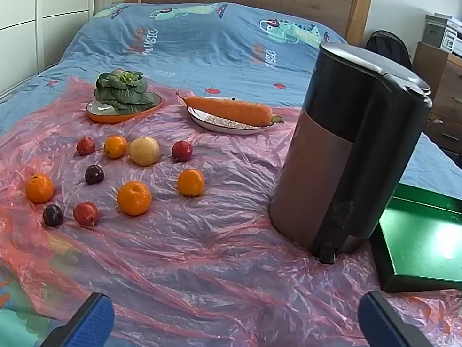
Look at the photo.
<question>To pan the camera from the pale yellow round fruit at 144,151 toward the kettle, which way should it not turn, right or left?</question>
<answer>left</answer>
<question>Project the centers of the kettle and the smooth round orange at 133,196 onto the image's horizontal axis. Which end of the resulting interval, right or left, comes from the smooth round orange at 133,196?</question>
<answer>left</answer>
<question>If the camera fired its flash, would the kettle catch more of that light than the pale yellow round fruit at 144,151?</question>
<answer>yes</answer>
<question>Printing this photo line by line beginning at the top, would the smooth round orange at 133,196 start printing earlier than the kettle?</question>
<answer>no</answer>
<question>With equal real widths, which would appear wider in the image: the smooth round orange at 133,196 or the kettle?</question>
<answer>the kettle</answer>
